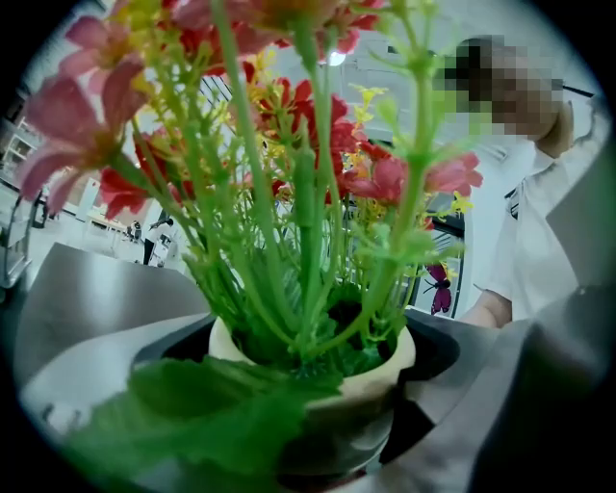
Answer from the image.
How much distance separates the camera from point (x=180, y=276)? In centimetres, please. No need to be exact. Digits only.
76

